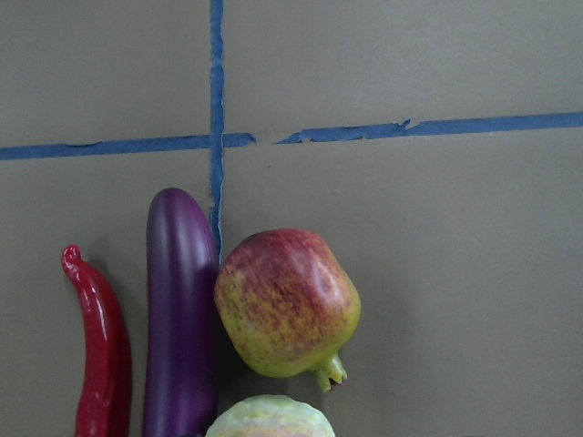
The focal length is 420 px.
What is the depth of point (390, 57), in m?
0.298
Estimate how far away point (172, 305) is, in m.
0.232
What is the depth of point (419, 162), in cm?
28.1
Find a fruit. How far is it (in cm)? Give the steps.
Pixel: (288, 300)
Endpoints: (270, 376), (302, 230)
Span in pixels = √((302 − 270)² + (376 − 230)²) = 149 px
Real span ≈ 7.4 cm
Distance from the camera = focal length × real span / span in pixels = 420 × 7.4 / 149 = 20.9 cm
